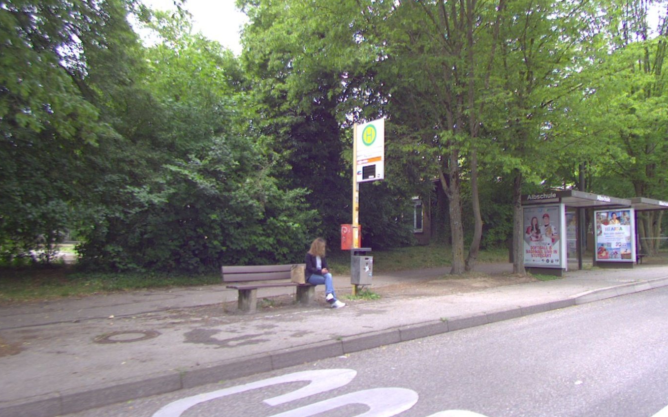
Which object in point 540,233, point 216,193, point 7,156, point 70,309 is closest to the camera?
point 70,309

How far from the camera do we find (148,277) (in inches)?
504

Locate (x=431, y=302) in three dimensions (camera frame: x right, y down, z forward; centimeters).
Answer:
(175, 162, 880)

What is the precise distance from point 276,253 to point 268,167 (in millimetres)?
2763

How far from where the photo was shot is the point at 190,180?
1340 cm

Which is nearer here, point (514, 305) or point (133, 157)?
point (514, 305)

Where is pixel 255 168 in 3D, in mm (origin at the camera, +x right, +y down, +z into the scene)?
(-2640, -1288, 16343)

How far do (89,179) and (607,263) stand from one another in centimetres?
1792

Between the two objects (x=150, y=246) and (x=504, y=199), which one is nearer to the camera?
(x=150, y=246)

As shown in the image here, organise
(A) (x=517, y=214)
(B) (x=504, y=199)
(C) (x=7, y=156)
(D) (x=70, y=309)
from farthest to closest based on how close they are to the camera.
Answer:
(B) (x=504, y=199), (A) (x=517, y=214), (C) (x=7, y=156), (D) (x=70, y=309)

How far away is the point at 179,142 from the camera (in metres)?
14.2

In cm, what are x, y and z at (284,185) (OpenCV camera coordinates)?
(-165, -73, 1631)

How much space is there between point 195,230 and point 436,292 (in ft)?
23.5

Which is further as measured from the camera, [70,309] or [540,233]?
[540,233]

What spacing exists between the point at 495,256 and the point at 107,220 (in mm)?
16294

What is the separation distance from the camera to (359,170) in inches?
399

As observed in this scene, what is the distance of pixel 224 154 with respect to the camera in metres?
14.1

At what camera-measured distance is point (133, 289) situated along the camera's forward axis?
11.5 m

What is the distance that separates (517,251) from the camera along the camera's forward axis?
1411 cm

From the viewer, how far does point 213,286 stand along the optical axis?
39.1 feet

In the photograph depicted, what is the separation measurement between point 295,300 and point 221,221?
17.7 ft

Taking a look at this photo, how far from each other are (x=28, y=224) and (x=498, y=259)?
18128 millimetres

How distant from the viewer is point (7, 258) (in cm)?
1408
